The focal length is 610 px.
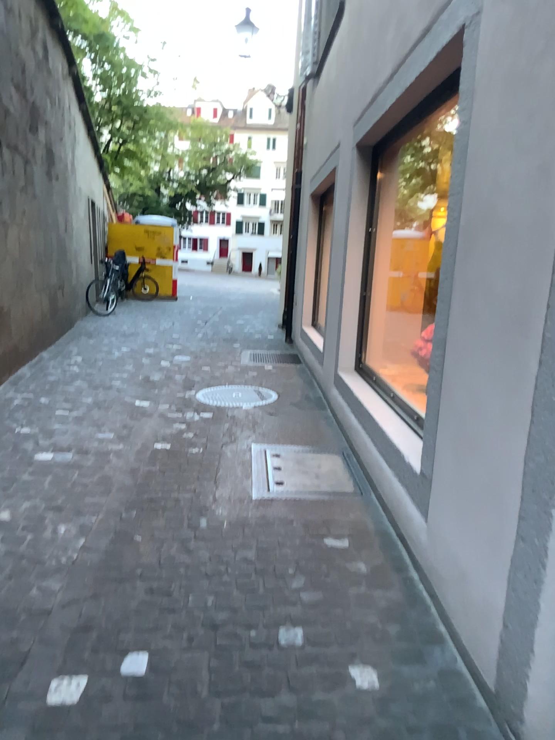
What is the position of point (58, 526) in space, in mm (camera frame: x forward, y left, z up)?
(2773, 987, -742)

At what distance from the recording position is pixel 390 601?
7.32ft

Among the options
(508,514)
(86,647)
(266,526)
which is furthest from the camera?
(266,526)

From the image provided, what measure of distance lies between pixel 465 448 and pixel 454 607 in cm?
52

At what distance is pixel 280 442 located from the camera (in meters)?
4.08

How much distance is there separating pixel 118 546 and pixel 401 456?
134 cm

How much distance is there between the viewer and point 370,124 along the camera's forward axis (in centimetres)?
382

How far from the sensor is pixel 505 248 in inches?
68.7

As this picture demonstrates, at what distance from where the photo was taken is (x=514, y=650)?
1.56m

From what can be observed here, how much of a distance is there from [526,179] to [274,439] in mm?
2790

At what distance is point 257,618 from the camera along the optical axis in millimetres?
2111

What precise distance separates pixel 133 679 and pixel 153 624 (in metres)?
0.28

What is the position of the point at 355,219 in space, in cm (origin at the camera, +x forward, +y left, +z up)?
(484, -62, 112)

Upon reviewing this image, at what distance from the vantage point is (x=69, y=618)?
211 centimetres

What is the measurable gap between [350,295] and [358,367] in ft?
1.92

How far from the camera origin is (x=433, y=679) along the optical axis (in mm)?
1823

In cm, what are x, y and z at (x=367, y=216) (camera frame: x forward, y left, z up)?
(467, -69, 110)

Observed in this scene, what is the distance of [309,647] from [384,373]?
2523 mm

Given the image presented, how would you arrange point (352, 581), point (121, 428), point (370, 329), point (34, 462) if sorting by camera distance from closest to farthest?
point (352, 581) < point (34, 462) < point (121, 428) < point (370, 329)

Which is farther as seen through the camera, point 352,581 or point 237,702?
point 352,581

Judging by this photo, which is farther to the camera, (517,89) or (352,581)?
(352,581)

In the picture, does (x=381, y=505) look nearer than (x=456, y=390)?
No

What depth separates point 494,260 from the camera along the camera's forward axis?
1.83m
